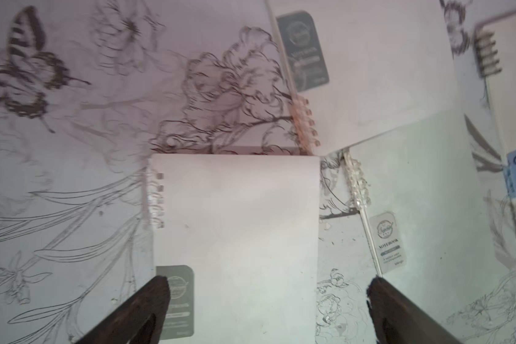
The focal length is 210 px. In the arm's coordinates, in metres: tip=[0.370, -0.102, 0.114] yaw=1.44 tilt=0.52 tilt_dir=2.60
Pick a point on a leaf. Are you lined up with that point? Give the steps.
Leaf: at (35, 278)
Where the gripper would land: (246, 230)
Offset right in the picture ≈ -0.165 m
Offset up in the picture ≈ -0.027 m
Picture right, in the arm's axes = (cos(yaw), sin(yaw)) = (cos(1.44), sin(1.44)) = (0.130, 0.991)
Picture up, in the arm's axes = (-sin(yaw), cos(yaw)) = (-0.991, 0.130)
Move = offset right * picture right + offset up * picture up = -0.165 * (0.130, 0.991) + (-0.027) * (-0.991, 0.130) = (0.005, -0.167) m
Goal = tip + move = (0.370, -0.102) + (0.005, -0.167) = (0.375, -0.269) m
Distance to move = sqrt(0.005^2 + (-0.167)^2) = 0.167 m
Lined up (within 0.02 m)? 0.167 >= 0.02, so no
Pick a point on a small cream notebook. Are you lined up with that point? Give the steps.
Small cream notebook: at (233, 208)
Where the gripper would land: (246, 230)
Offset right in the picture ≈ -0.012 m
Offset up in the picture ≈ 0.020 m
Picture right, in the arm's axes = (cos(yaw), sin(yaw)) = (cos(1.44), sin(1.44)) = (0.130, 0.991)
Picture up, in the arm's axes = (-sin(yaw), cos(yaw)) = (-0.991, 0.130)
Move = offset right * picture right + offset up * picture up = -0.012 * (0.130, 0.991) + 0.020 * (-0.991, 0.130) = (-0.021, -0.009) m
Goal = tip + move = (0.370, -0.102) + (-0.021, -0.009) = (0.349, -0.111) m
Distance to move = sqrt((-0.021)^2 + (-0.009)^2) = 0.023 m
Lined up (within 0.02 m)? 0.023 >= 0.02, so no
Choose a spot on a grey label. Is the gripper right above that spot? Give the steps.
Grey label: at (178, 324)
Where the gripper would land: (246, 230)
Offset right in the picture ≈ -0.061 m
Offset up in the picture ≈ -0.077 m
Picture right, in the arm's axes = (cos(yaw), sin(yaw)) = (cos(1.44), sin(1.44)) = (0.130, 0.991)
Picture up, in the arm's axes = (-sin(yaw), cos(yaw)) = (-0.991, 0.130)
Move = offset right * picture right + offset up * picture up = -0.061 * (0.130, 0.991) + (-0.077) * (-0.991, 0.130) = (0.068, -0.070) m
Goal = tip + move = (0.370, -0.102) + (0.068, -0.070) = (0.438, -0.172) m
Distance to move = sqrt(0.068^2 + (-0.070)^2) = 0.098 m
Lined up (within 0.02 m)? 0.098 >= 0.02, so no
